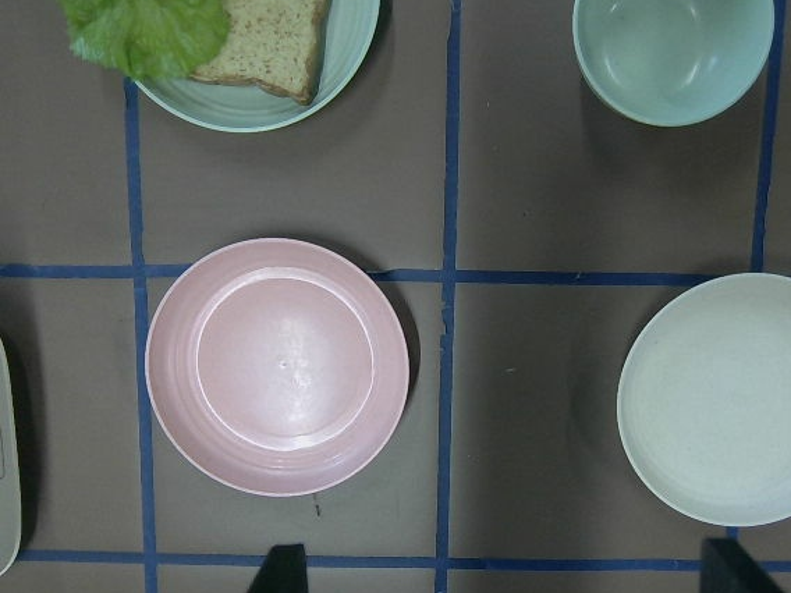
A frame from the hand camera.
> Suppose a sheet of paper hides the photo's left half. Would most of the cream-white plate at [747, 398] be hidden?
No
> Assuming grippers parked at each side edge of the image and the closer one picks things up, will the right gripper pick up the cream-white plate at [747, 398]?
Yes
